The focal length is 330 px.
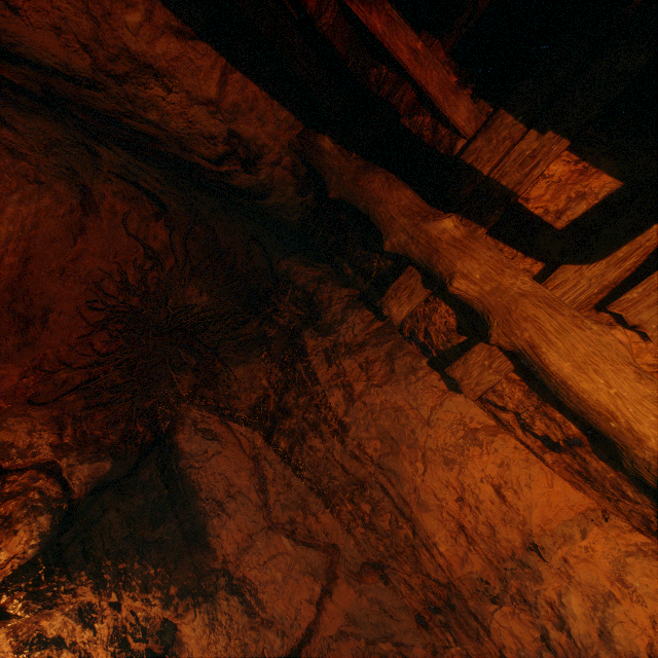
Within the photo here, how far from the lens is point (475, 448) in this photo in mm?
2152

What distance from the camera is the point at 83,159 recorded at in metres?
2.24

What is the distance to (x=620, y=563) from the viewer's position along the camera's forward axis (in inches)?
65.2

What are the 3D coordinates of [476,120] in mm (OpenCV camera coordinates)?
(998, -1408, 2225)

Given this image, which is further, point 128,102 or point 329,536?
point 329,536

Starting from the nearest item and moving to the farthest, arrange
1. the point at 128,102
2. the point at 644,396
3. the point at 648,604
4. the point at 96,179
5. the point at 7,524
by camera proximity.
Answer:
the point at 644,396, the point at 648,604, the point at 128,102, the point at 96,179, the point at 7,524

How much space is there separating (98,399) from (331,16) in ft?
10.2

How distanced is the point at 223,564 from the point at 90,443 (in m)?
1.83

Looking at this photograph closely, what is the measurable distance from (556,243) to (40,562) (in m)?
4.74

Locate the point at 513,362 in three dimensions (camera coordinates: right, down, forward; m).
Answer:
(1.07, 0.19, 1.91)

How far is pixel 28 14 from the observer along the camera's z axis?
161 centimetres

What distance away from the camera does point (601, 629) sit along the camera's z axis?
169 cm

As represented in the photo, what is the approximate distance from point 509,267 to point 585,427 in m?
0.94

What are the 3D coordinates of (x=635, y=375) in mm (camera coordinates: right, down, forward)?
(1310, 200, 1404)

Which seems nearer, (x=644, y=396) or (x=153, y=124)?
(x=644, y=396)

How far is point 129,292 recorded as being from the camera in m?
2.42

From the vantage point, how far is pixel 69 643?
3264mm

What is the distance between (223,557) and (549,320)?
3743 mm

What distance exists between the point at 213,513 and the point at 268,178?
11.3 ft

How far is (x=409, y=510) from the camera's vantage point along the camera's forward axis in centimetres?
246

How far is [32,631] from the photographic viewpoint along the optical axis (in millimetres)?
3176

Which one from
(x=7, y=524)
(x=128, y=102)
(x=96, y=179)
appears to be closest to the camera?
(x=128, y=102)

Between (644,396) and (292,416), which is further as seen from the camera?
(292,416)
